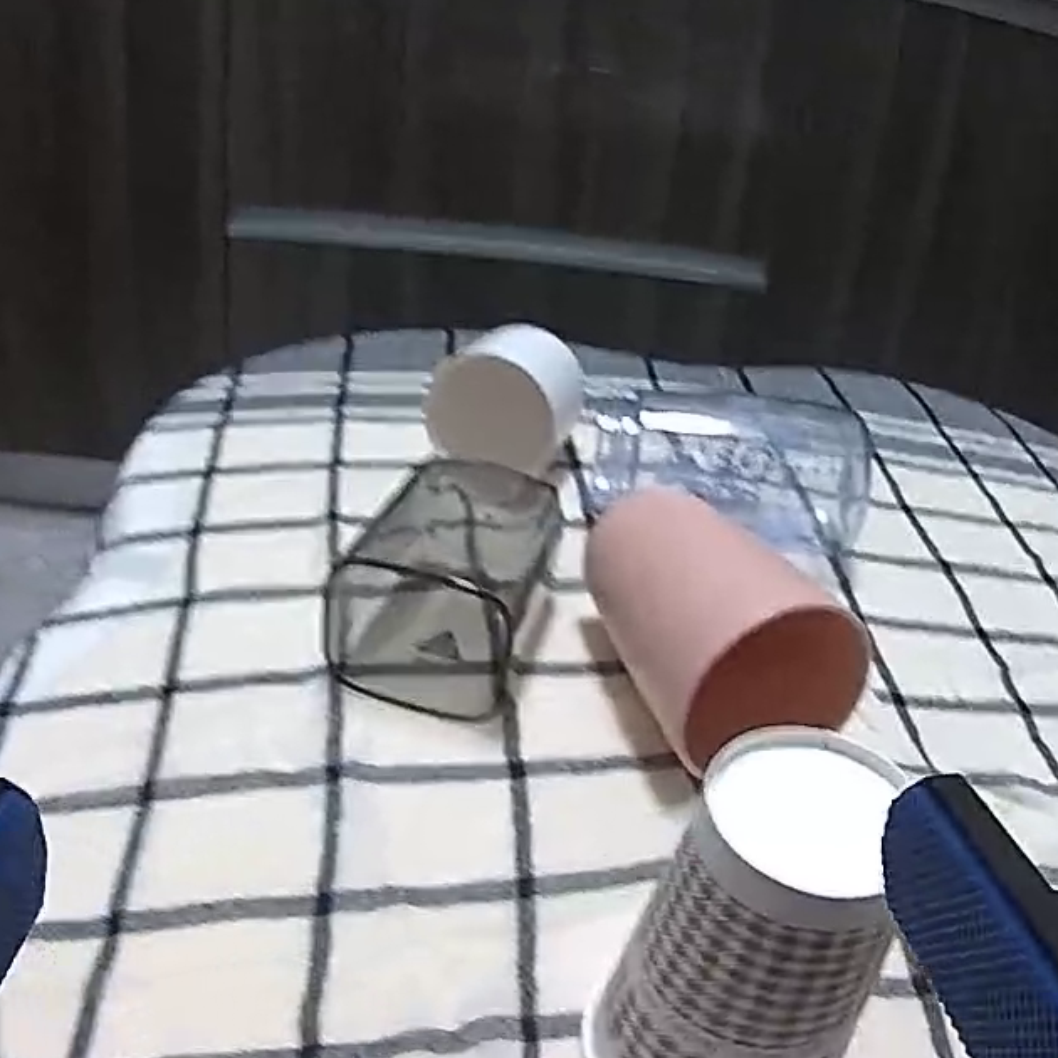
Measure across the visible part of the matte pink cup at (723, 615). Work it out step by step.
True size ~ 6.9 cm
Edge pixels: (624, 672), (801, 572)
Size in the image = sqrt((801 - 624)**2 + (672 - 572)**2) = 203 px
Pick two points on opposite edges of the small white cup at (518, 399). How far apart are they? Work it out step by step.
True size ~ 7.4 cm
Edge pixels: (430, 379), (580, 413)
Size in the image = sqrt((580 - 430)**2 + (413 - 379)**2) = 154 px
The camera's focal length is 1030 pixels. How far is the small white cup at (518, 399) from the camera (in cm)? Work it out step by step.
Distance from the camera = focal length * true size / size in the image = 1030 * 7.4 / 154 = 49.5 cm
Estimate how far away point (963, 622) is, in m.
0.435
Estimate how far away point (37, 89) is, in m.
1.045
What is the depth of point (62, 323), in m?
1.195
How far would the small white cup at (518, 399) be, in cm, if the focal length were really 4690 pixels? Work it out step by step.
Distance from the camera = focal length * true size / size in the image = 4690 * 7.4 / 154 = 225.4 cm
